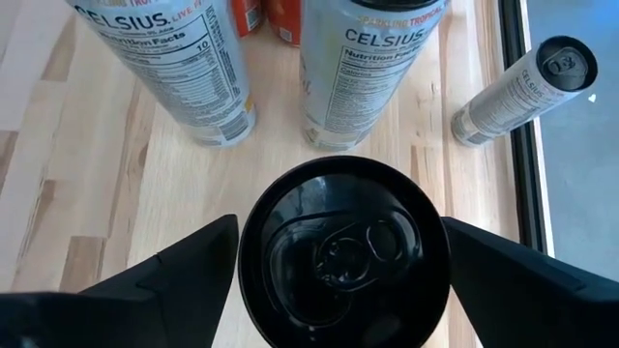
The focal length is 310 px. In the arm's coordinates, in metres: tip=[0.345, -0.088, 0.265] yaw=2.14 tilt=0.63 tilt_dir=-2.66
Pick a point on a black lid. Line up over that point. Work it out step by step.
Black lid: at (566, 58)
Where the gripper would land: (345, 226)
Offset right in the image ≈ 0.218 m
Offset up in the image ≈ 0.160 m
Image right, in the arm's axes = (cos(yaw), sin(yaw)) = (cos(2.14), sin(2.14)) = (-0.539, 0.842)
Image up, in the arm's axes = (-sin(yaw), cos(yaw)) = (-0.842, -0.539)
Move = offset right · image right + offset up · image up = 0.218 · (-0.539, 0.842) + 0.160 · (-0.842, -0.539) = (-0.252, 0.097) m
Target = tip + move = (0.345, -0.088) + (-0.252, 0.097) = (0.093, 0.009) m
Length of the move = √((-0.252)² + 0.097²) = 0.270 m
Lined up before the move (within 0.02 m)? 0.270 ≥ 0.02, so no
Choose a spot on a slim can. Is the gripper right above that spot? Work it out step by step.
Slim can: at (366, 35)
Where the gripper would land: (345, 226)
Offset right in the image ≈ 0.005 m
Offset up in the image ≈ 0.063 m
Image right, in the arm's axes = (cos(yaw), sin(yaw)) = (cos(2.14), sin(2.14)) = (-0.539, 0.842)
Image up, in the arm's axes = (-sin(yaw), cos(yaw)) = (-0.842, -0.539)
Move = offset right · image right + offset up · image up = 0.005 · (-0.539, 0.842) + 0.063 · (-0.842, -0.539) = (-0.056, -0.030) m
Target = tip + move = (0.345, -0.088) + (-0.056, -0.030) = (0.289, -0.118) m
Length of the move = √((-0.056)² + (-0.030)²) = 0.064 m
Lined up (within 0.02 m)? 0.064 ≥ 0.02, so no
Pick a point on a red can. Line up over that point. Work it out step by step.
Red can: at (291, 30)
Where the gripper would land: (345, 226)
Offset right in the image ≈ -0.024 m
Offset up in the image ≈ 0.161 m
Image right, in the arm's axes = (cos(yaw), sin(yaw)) = (cos(2.14), sin(2.14)) = (-0.539, 0.842)
Image up, in the arm's axes = (-sin(yaw), cos(yaw)) = (-0.842, -0.539)
Move = offset right · image right + offset up · image up = -0.024 · (-0.539, 0.842) + 0.161 · (-0.842, -0.539) = (-0.123, -0.107) m
Target = tip + move = (0.345, -0.088) + (-0.123, -0.107) = (0.222, -0.195) m
Length of the move = √((-0.123)² + (-0.107)²) = 0.163 m
Lined up before the move (within 0.02 m)? 0.163 ≥ 0.02, so no
